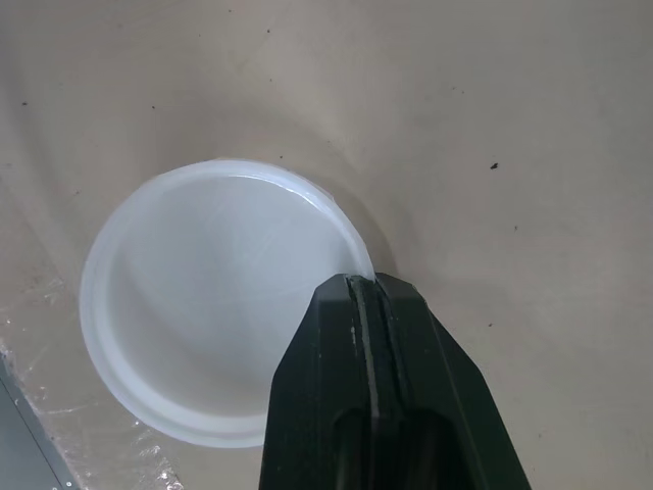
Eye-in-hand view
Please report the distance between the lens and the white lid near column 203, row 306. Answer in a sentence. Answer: That's 10.5 centimeters.
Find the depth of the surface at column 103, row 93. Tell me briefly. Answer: Roughly 10.6 centimeters.
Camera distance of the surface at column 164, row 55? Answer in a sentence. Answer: Its depth is about 10.3 centimeters.
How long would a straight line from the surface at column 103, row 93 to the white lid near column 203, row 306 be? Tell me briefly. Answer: ~6.3 centimeters
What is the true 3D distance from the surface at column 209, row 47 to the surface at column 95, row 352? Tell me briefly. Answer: Straight line: 8.0 centimeters.
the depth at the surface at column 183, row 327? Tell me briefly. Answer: 10.4 centimeters or so.
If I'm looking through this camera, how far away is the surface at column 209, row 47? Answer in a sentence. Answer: The surface at column 209, row 47 sits about 10.2 centimeters away.
